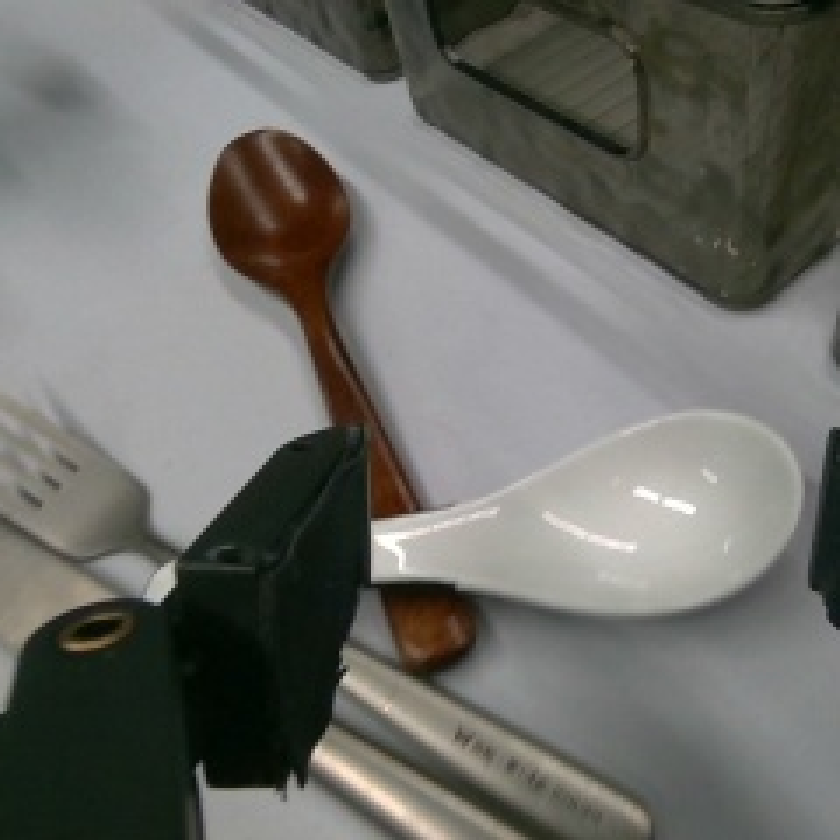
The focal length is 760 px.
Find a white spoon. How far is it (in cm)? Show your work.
Location: (645, 530)
Edges: (455, 587), (800, 472)
Apparent size = √((800 − 455)² + (587 − 472)²) = 364 px
Physical size ≈ 6.8 cm
Distance = focal length × physical size / apparent size = 760 × 6.8 / 364 = 14.2 cm
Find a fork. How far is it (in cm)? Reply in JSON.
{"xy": [68, 495], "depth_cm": 18.5}
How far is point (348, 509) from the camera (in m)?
0.089
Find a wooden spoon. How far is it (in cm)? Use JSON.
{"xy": [278, 201], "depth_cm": 22.0}
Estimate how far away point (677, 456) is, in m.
0.152
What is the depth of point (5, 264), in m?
0.250
